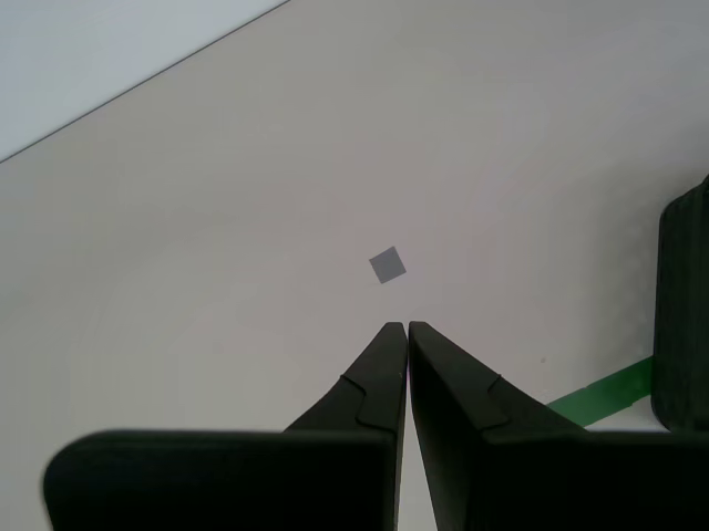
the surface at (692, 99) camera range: 12.7 in
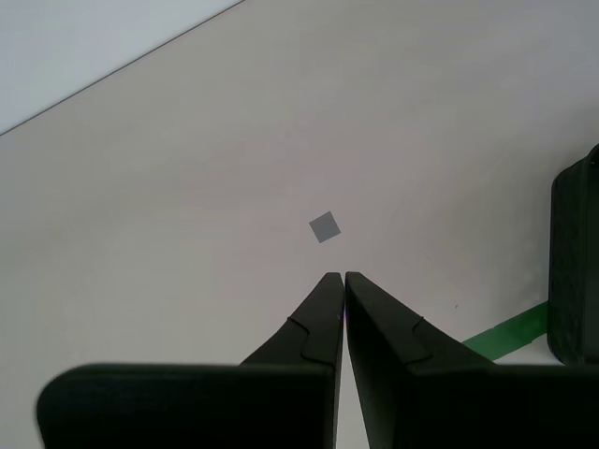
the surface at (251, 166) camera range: 14.3 in
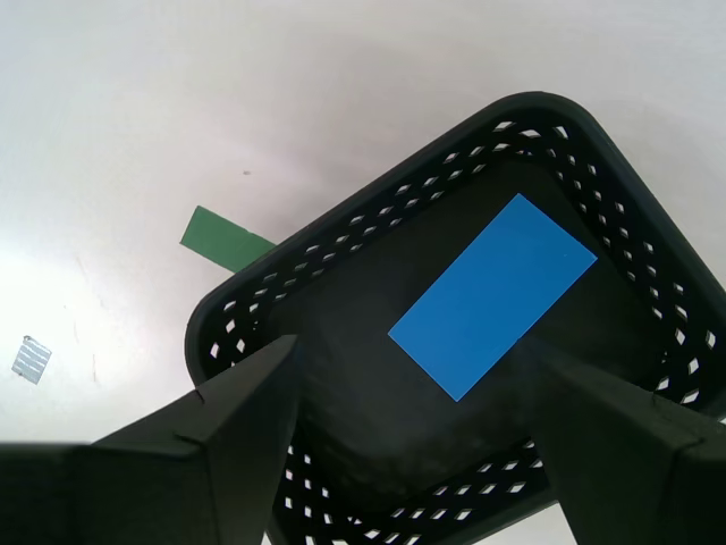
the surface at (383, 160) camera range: 9.1 in
